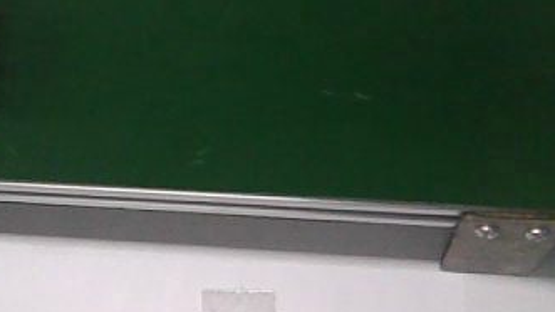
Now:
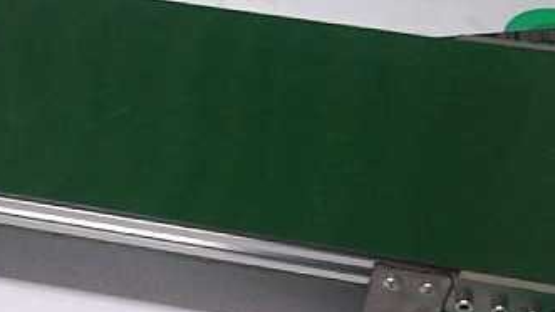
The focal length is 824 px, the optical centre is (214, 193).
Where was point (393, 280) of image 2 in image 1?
[488, 229]
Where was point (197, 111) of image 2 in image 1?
[205, 13]
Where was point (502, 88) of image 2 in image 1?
out of view
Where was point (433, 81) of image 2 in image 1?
out of view
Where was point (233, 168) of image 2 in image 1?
[263, 96]
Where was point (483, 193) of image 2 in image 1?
out of view
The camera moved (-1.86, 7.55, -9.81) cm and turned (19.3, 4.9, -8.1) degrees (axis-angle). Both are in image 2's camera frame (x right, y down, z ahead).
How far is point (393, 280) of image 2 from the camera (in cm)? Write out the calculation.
Same point in image 1: (488, 229)
Lens distortion: small
Without the rotation = (488, 229) rotated by (-19.3, -4.9, 8.1) degrees = (402, 554)
Parallax in y = 554 − 280 = 274 px
Pixels from centre = 554 − 193 = 361 px
Depth = (focal length × move down − pixels from centre × move ahead) ÷ parallax = (824 × 7.55 − 361 × (-9.81)) ÷ 274 = (6221.2 − (-3541.41)) ÷ 274 = 9762.61 ÷ 274 = 35.6 cm
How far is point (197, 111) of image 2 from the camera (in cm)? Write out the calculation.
Same point in image 1: (205, 13)
Lens distortion: small
Without the rotation = (205, 13) rotated by (-19.3, -4.9, 8.1) degrees = (140, 288)
Parallax in y = 288 − 111 = 177 px
Pixels from centre = 288 − 193 = 95 px
Depth = (focal length × move down − pixels from centre × move ahead) ÷ parallax = (824 × 7.55 − 95 × (-9.81)) ÷ 177 = (6221.2 − (-931.95)) ÷ 177 = 7153.15 ÷ 177 = 40.4 cm
